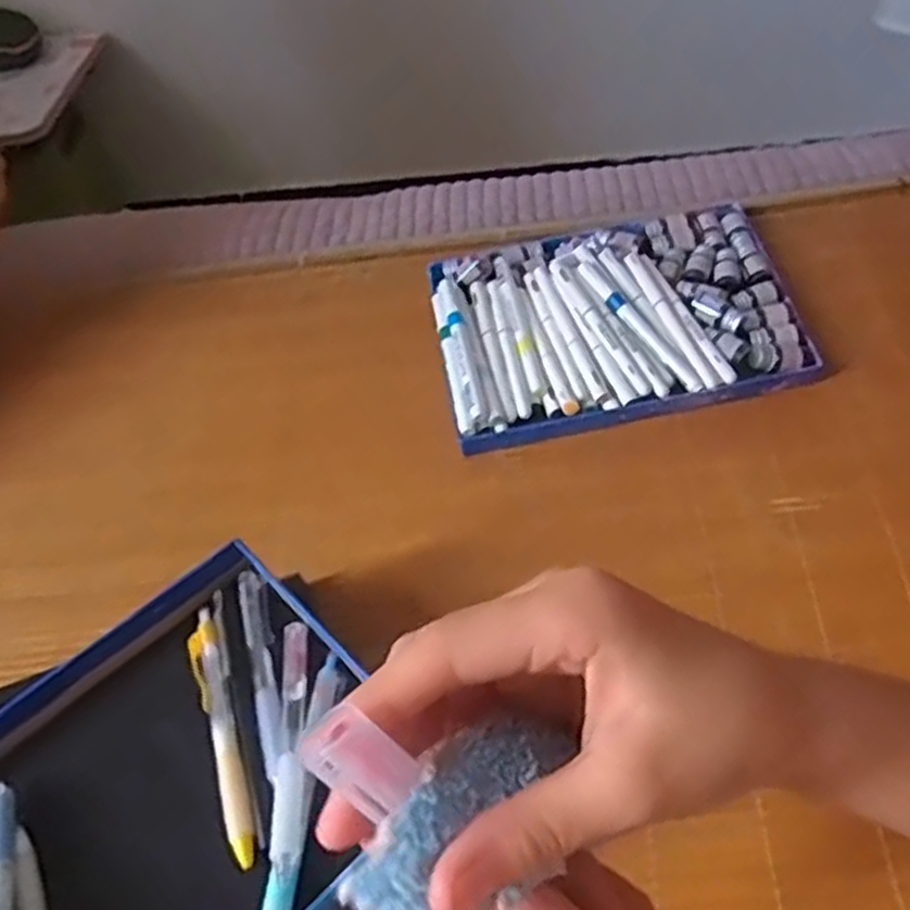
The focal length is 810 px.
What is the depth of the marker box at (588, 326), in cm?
64.3
